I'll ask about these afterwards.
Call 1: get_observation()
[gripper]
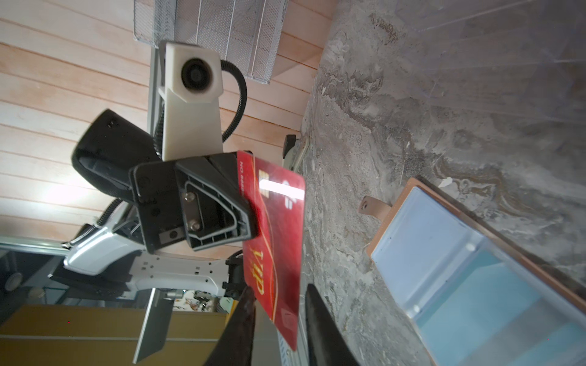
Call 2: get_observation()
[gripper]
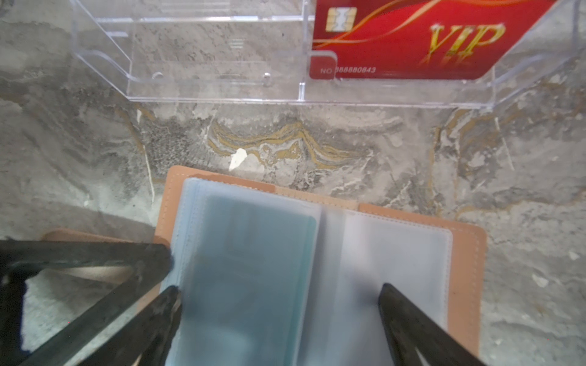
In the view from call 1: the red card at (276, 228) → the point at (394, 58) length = 30.6 cm
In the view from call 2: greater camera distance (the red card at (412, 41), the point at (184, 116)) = the point at (184, 116)
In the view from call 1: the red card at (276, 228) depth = 9.4 cm
